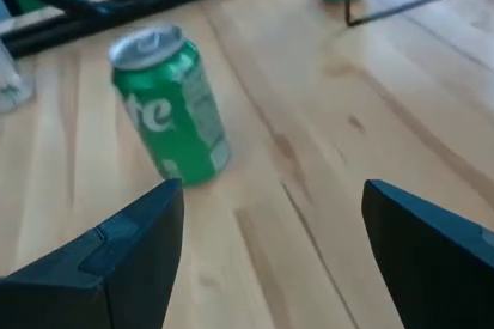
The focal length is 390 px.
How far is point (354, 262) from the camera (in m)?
0.254
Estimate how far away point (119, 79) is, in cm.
26.0
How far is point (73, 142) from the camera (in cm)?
40.6
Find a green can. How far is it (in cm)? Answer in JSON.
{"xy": [159, 77], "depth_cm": 25.3}
